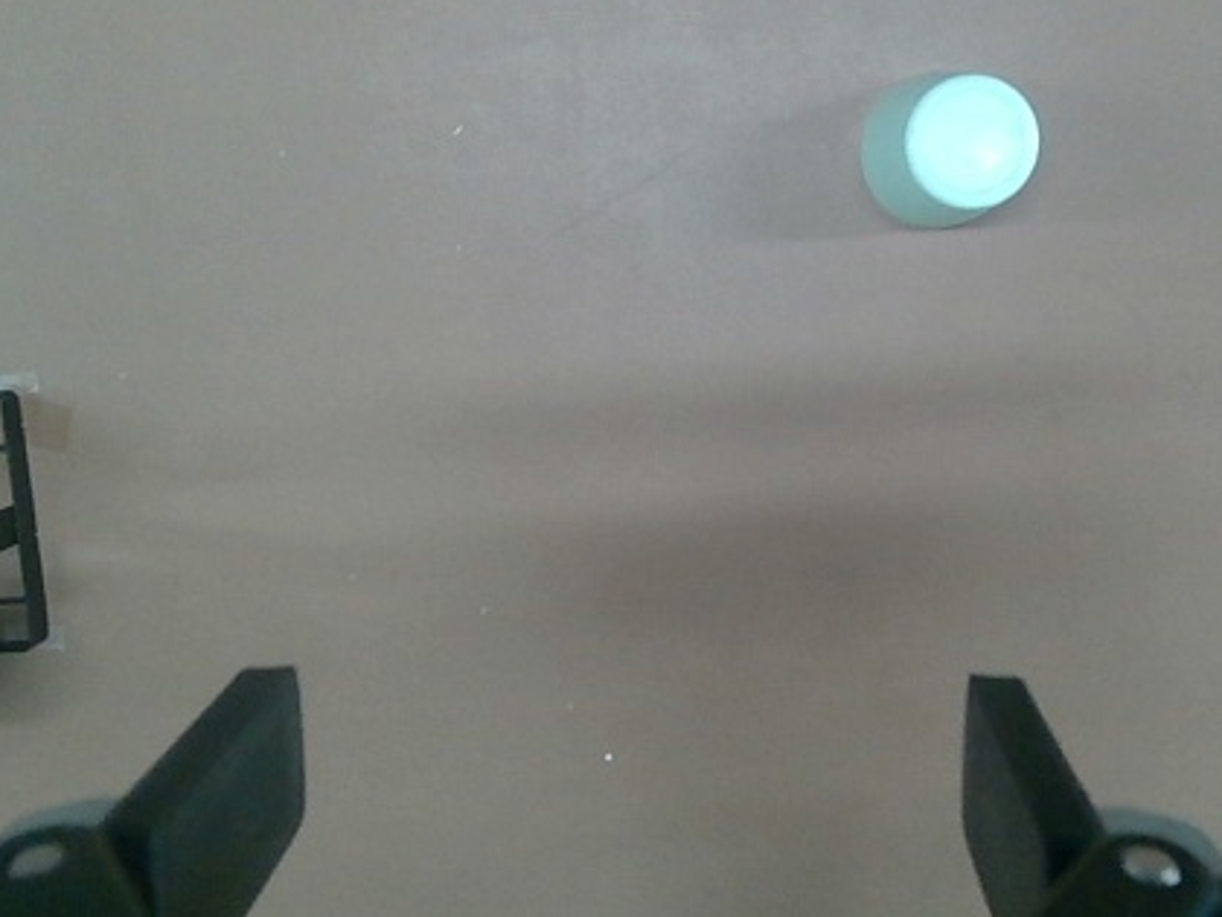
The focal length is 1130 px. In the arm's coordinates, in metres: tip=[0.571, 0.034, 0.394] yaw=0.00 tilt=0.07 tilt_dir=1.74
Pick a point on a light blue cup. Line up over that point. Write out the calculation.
Light blue cup: pixel (949, 141)
Where the gripper would land: (700, 372)
Offset right in the image ≈ 0.108 m
Offset up in the image ≈ 0.105 m
Image right, in the arm's axes = (cos(yaw), sin(yaw)) = (cos(0.00), sin(0.00)) = (1.000, 0.000)
Image up, in the arm's axes = (-sin(yaw), cos(yaw)) = (0.000, 1.000)
Move = offset right * image right + offset up * image up = 0.108 * (1.000, 0.000) + 0.105 * (0.000, 1.000) = (0.108, 0.105) m
Target = tip + move = (0.571, 0.034) + (0.108, 0.105) = (0.679, 0.139) m
Distance to move = sqrt(0.108^2 + 0.105^2) = 0.151 m
Lined up already (within 0.02 m)? 0.151 >= 0.02, so no
